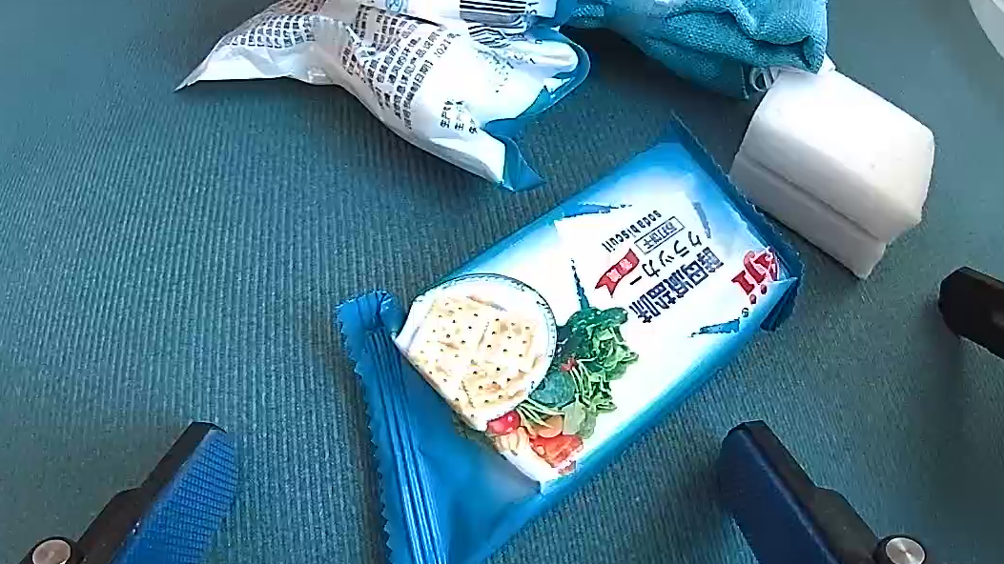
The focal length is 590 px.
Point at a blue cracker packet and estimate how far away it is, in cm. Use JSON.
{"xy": [517, 376], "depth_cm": 10.2}
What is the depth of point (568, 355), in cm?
10.4
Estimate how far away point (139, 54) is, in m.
0.193
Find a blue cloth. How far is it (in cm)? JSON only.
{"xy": [718, 19], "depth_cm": 14.4}
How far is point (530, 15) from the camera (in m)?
0.127
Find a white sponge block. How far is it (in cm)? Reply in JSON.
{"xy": [835, 161], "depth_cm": 12.5}
